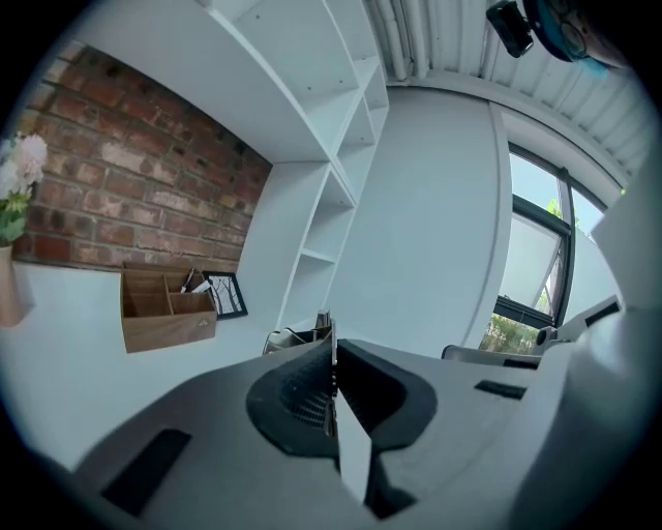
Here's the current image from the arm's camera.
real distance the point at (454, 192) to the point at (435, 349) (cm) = 91.3
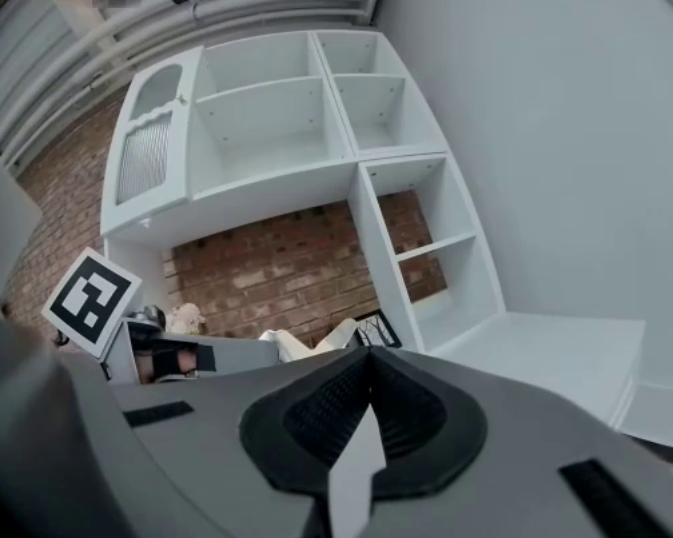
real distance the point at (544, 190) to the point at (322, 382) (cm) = 79.3
